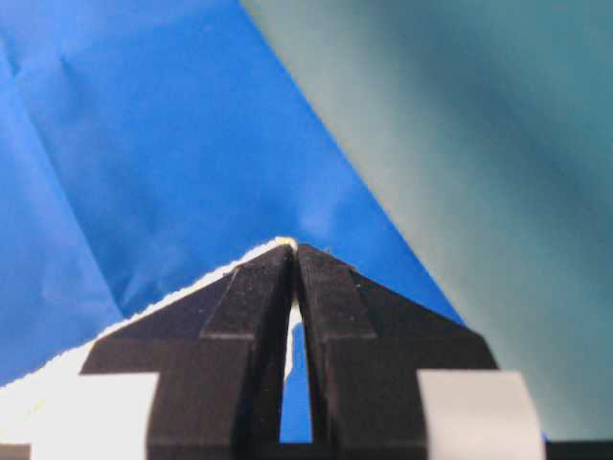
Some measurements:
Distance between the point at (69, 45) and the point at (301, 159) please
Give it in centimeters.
16.3 centimeters
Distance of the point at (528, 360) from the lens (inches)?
12.0 inches
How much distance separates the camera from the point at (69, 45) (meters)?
0.382 meters
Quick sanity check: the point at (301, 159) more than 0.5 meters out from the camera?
no
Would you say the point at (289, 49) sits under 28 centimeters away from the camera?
no
